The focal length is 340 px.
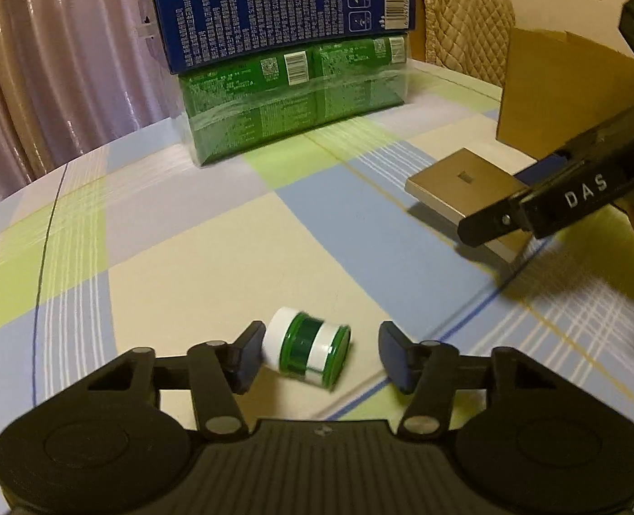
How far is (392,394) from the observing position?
148 millimetres

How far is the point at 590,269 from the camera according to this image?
0.183 meters

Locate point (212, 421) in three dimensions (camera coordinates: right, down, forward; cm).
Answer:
(-2.2, 3.4, 6.3)

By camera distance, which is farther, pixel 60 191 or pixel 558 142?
pixel 60 191

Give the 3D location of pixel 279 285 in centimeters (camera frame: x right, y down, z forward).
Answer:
(-2.3, 1.7, 20.0)

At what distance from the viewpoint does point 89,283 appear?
8.26 inches

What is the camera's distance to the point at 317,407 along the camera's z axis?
0.480 feet

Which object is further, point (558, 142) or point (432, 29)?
point (432, 29)

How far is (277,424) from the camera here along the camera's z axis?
2.45 inches

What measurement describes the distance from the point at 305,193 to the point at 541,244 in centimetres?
18.6

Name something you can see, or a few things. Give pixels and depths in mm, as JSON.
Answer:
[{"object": "small green-and-white jar", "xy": [307, 352], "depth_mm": 137}]

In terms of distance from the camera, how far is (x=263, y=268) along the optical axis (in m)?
0.211

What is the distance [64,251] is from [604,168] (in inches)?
14.56

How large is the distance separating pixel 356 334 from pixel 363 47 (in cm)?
29.8

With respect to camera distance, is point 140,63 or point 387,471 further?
point 140,63

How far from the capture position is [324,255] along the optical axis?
0.215 meters

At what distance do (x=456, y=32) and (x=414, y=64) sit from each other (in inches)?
5.98

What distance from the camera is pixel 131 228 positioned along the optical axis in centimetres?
25.1
